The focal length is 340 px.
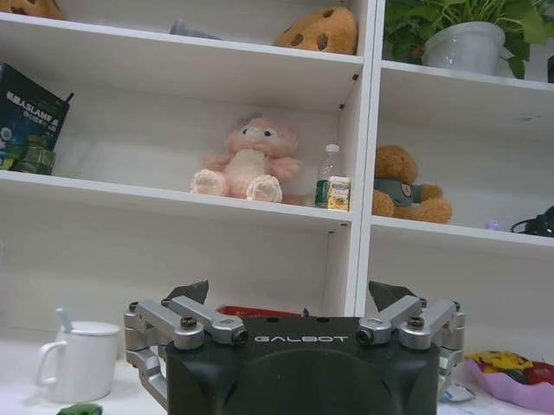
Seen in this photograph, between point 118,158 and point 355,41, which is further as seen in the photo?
point 118,158

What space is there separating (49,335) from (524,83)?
1.216m

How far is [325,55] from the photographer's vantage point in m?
0.725

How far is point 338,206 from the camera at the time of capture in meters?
0.701

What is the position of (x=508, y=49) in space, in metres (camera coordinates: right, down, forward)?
(0.608, -0.415, 0.869)

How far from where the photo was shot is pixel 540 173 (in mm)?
951

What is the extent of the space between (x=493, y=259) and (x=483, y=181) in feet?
0.709

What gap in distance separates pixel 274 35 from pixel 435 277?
0.818 meters

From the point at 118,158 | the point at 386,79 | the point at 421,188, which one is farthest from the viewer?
the point at 118,158

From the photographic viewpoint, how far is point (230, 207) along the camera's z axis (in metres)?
0.668

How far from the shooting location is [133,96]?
945mm

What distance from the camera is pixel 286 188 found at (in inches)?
35.87

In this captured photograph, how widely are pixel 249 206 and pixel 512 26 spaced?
28.36 inches

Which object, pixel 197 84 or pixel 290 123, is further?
pixel 290 123

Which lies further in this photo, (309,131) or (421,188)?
(309,131)

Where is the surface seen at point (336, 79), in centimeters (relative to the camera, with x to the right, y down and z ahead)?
(14.8, -30.6, 79.4)

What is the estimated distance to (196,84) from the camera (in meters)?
0.877

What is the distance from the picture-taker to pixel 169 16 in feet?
3.263

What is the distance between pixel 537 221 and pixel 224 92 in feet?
2.729

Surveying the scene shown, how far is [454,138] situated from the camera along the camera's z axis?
958 mm

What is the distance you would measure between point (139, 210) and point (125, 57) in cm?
36.8

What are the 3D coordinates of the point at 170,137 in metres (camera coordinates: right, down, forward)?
(-0.283, -0.201, 0.929)

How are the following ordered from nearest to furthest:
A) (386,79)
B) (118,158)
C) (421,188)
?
(386,79), (421,188), (118,158)
